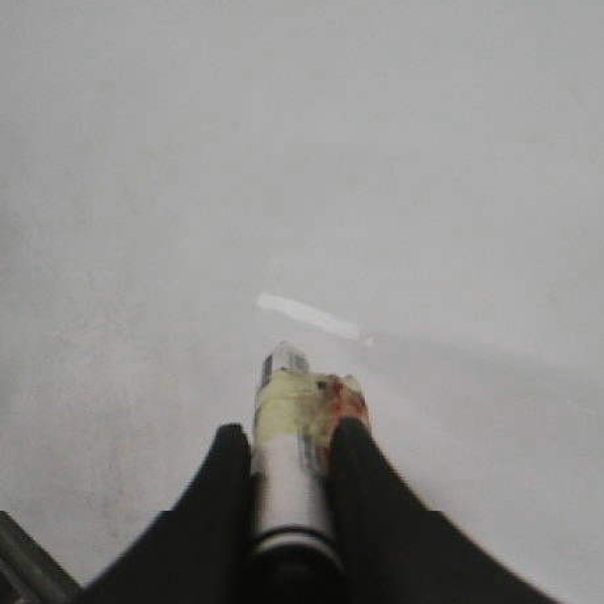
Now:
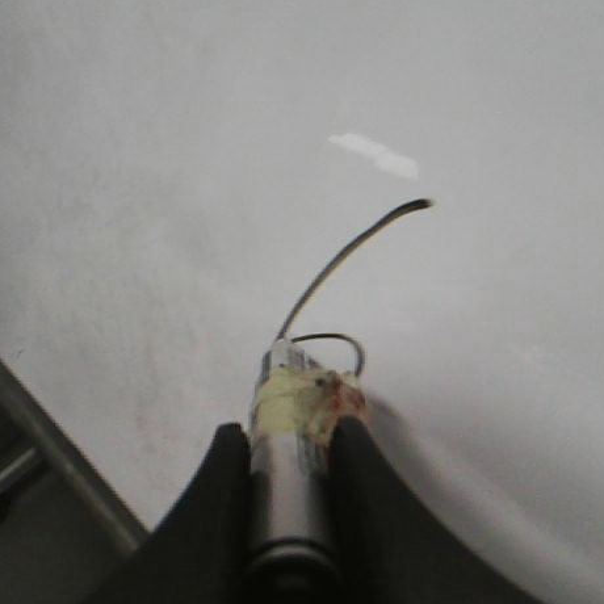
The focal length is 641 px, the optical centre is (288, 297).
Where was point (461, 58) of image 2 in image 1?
[340, 205]
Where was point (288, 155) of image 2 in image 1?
[227, 281]
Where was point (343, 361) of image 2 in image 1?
hidden
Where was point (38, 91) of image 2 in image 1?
[29, 255]
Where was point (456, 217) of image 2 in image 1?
[346, 309]
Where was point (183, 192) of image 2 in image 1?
[147, 318]
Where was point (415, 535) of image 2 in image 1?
on the gripper
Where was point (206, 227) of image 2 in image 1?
[166, 343]
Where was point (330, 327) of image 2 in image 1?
hidden
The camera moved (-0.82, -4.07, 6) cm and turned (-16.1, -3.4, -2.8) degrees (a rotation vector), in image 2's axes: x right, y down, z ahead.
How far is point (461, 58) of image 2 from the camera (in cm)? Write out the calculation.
Match in image 1: (340, 205)
Lens distortion: small
Corrected for the turn = (340, 205) rotated by (16.1, 3.4, 2.8) degrees = (394, 11)
Parallax in x = 394 - 461 = -67 px
Pixels from centre = 394 - 288 = 106 px
Depth = (focal length × move right - pixels from centre × move ahead) / parallax = (641 × (-0.82) - 106 × 6) / (-67) = (-525.62 - 636) / (-67) = -1161.62 / (-67) = 17.3 cm
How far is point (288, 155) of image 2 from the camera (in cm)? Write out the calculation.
Match in image 1: (227, 281)
Lens distortion: small
Corrected for the turn = (227, 281) rotated by (16.1, 3.4, 2.8) degrees = (269, 93)
Parallax in y = 93 - 155 = -62 px
Pixels from centre = 93 - 297 = -204 px
Depth = (focal length × move down - pixels from centre × move ahead) / parallax = (641 × (-4.07) - (-204) × 6) / (-62) = (-2608.87 - (-1224)) / (-62) = -1384.87 / (-62) = 22.3 cm
